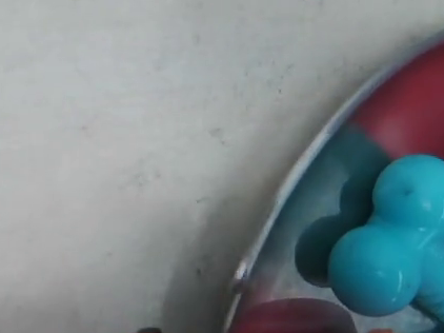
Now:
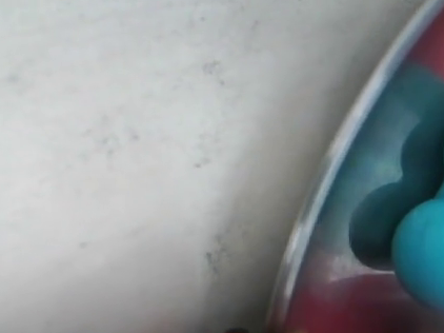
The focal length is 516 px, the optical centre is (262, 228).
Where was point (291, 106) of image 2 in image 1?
[268, 165]
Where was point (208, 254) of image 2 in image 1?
[198, 270]
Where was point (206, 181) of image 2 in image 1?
[203, 213]
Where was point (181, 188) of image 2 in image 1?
[185, 216]
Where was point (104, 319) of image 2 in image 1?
[117, 313]
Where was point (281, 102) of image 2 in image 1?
[261, 161]
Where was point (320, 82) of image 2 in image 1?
[289, 149]
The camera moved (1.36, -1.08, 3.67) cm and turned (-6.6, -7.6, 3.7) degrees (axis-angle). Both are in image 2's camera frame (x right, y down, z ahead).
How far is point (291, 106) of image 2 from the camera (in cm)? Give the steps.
In image 1: (268, 165)
Lens distortion: small
Without the rotation = (268, 165) rotated by (6.6, 7.6, -3.7) degrees = (332, 100)
Parallax in x = 332 - 291 = 41 px
Pixels from centre = 332 - 262 = 70 px
Depth = (focal length · move right - pixels from centre · move ahead) / parallax = (516 · 1.36 - 70 · 3.67) / 41 = (701.76 - 256.9) / 41 = 444.86 / 41 = 10.9 cm
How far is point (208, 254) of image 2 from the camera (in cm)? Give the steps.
In image 1: (198, 270)
Lens distortion: small
Without the rotation = (198, 270) rotated by (6.6, 7.6, -3.7) degrees = (268, 212)
Parallax in x = 268 - 208 = 60 px
Pixels from centre = 268 - 262 = 6 px
Depth = (focal length · move right - pixels from centre · move ahead) / parallax = (516 · 1.36 - 6 · 3.67) / 60 = (701.76 - 22.02) / 60 = 679.74 / 60 = 11.3 cm
